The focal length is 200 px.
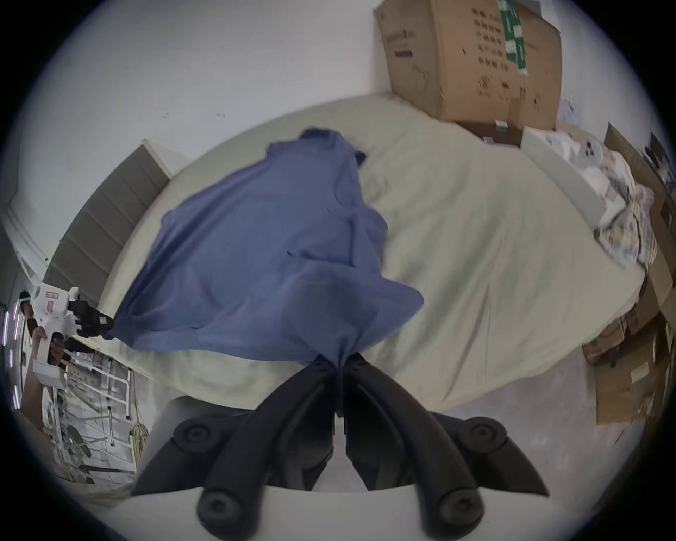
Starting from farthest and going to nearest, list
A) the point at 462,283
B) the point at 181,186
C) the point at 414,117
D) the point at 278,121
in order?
the point at 278,121, the point at 181,186, the point at 414,117, the point at 462,283

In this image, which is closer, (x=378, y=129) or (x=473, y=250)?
(x=473, y=250)

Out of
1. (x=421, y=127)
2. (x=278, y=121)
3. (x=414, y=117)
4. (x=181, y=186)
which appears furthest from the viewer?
(x=278, y=121)

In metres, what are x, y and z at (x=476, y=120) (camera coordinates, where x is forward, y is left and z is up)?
(0.389, -0.416, 0.451)

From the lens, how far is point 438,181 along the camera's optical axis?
0.273m

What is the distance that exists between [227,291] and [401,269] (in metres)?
0.226

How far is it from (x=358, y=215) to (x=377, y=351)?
0.166 m

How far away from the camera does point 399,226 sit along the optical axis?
242 mm

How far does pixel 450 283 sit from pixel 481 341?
2.66 inches

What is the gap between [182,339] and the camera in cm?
21.7

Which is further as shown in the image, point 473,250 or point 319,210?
point 319,210

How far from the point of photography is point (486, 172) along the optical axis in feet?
0.873

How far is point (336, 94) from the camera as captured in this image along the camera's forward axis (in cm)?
77.1

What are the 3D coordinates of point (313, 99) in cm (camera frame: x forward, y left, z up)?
(79.0, 12.5, 89.4)

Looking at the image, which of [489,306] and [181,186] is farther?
[181,186]

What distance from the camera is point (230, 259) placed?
0.283 m

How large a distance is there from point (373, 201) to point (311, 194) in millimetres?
102

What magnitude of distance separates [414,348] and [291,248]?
0.187m

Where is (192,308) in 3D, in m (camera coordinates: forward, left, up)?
(0.248, 0.221, -0.057)

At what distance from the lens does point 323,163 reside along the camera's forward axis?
348 mm

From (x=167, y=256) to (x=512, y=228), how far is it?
0.627 meters

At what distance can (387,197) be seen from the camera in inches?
10.84

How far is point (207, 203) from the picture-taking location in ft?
1.274
